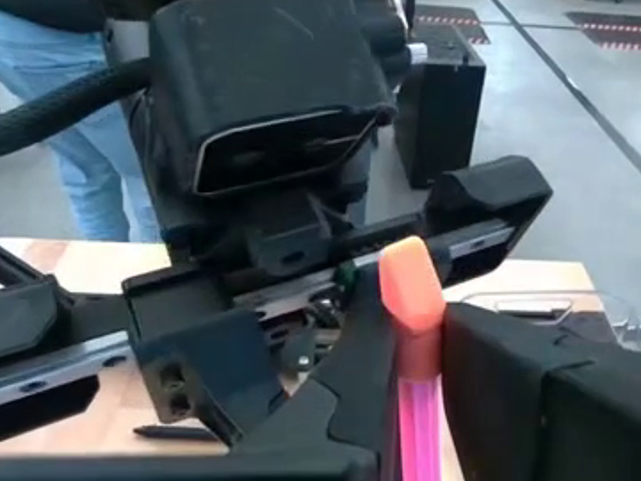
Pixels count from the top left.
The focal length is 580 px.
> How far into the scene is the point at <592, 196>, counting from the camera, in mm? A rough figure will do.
Approximately 2480 mm
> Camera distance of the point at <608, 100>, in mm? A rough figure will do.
Approximately 3408 mm
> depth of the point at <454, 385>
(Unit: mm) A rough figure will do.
Approximately 93 mm
